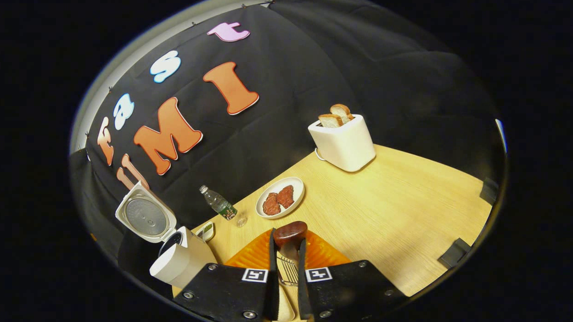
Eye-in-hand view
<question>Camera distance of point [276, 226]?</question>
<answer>40.7 cm</answer>
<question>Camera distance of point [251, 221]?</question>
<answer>49.6 cm</answer>
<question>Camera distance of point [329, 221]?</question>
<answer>32.0 cm</answer>
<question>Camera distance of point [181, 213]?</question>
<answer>67.3 cm</answer>
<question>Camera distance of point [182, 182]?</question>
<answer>62.5 cm</answer>
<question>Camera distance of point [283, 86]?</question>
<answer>60.9 cm</answer>
